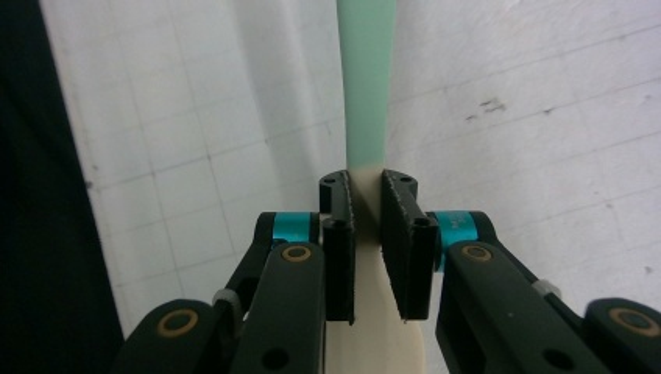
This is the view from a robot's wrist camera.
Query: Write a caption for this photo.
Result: A black robot gripper closes around a green and beige utensil above a white gridded surface.
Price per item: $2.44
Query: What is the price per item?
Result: $2.44
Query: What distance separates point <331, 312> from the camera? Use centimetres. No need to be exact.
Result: About 8 centimetres.
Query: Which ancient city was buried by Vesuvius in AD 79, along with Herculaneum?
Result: Pompeii
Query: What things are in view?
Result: A black robot gripper, a long green and beige object, a white surface with grid lines, and a dark area at the left.
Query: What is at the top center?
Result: It is the pale green part of a long, narrow object that looks like a utensil.
